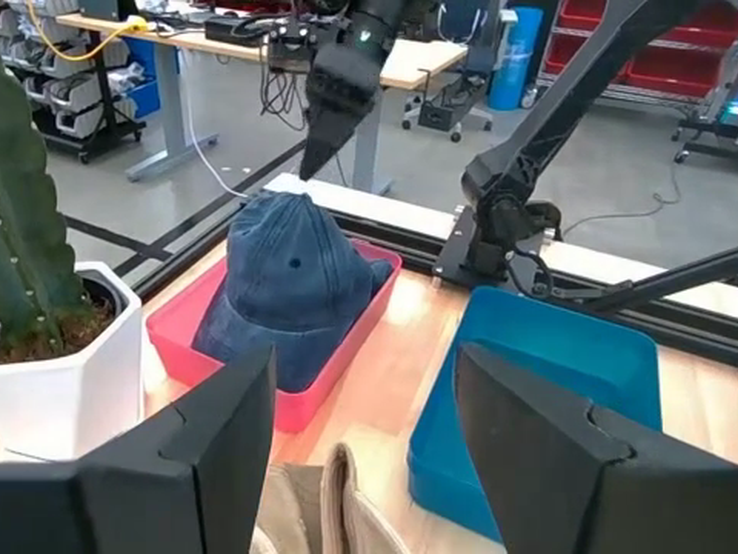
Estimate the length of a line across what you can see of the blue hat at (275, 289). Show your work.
Real size ≈ 14.7 cm
Edge pixels: (228, 255), (342, 339)
Size in pixels = √((342 − 228)² + (339 − 255)²) = 142 px
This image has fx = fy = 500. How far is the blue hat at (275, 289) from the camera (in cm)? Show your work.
Depth = focal length × real size / size in pixels = 500 × 14.7 / 142 = 51.8 cm
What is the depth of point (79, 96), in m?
2.877
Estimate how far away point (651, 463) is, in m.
0.058
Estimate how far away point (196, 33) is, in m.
2.244
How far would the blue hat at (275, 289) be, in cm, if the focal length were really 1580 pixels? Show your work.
Depth = focal length × real size / size in pixels = 1580 × 14.7 / 142 = 163.6 cm
